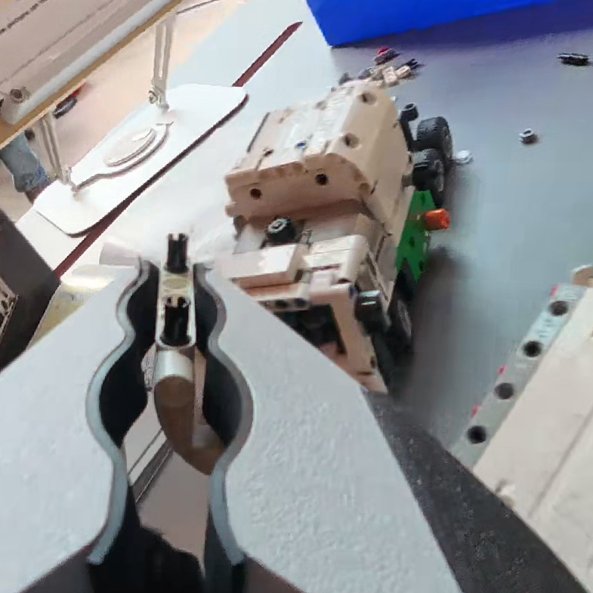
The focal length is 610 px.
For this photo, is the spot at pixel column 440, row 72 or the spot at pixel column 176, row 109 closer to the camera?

spot at pixel column 440, row 72

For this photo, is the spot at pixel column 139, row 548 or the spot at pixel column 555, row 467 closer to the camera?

spot at pixel column 555, row 467

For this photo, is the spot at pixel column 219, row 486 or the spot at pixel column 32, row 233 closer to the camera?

spot at pixel column 219, row 486

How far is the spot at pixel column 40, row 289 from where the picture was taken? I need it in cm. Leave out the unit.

43.9

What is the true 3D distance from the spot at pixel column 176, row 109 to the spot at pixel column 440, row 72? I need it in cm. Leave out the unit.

29.1

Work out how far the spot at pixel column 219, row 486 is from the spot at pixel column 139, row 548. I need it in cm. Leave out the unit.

18.7

